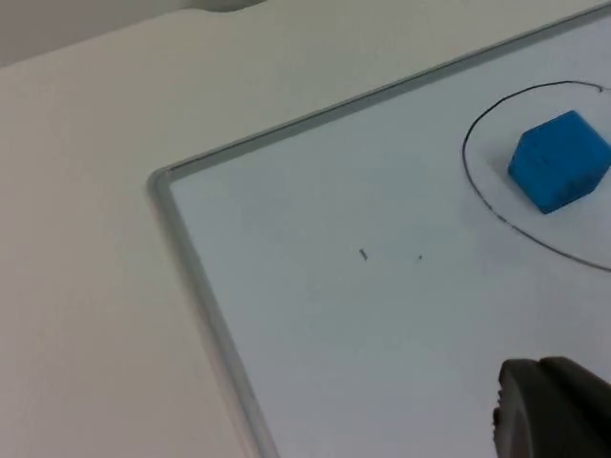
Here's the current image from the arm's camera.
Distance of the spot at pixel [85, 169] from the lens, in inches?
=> 20
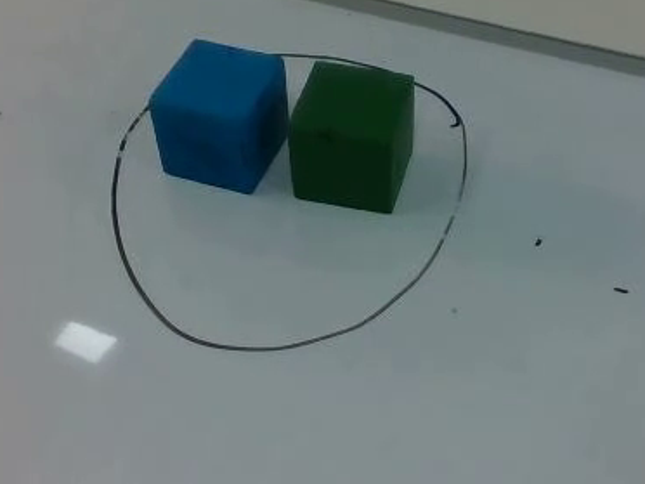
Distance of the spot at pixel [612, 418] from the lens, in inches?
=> 17
